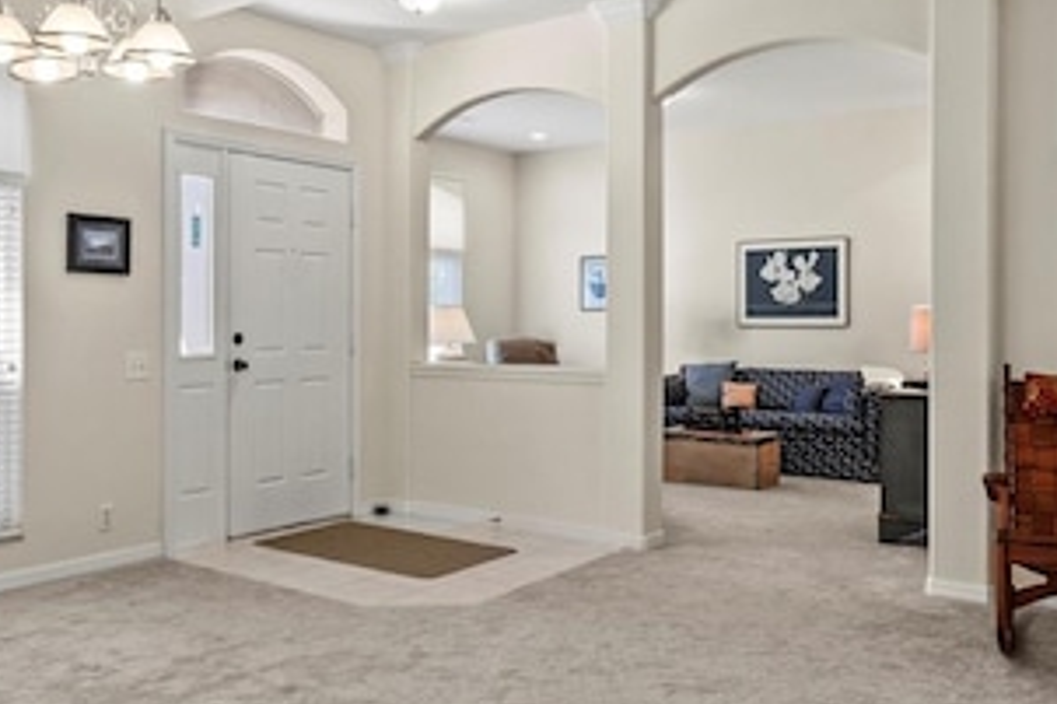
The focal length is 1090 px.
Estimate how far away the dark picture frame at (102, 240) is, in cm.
511.3
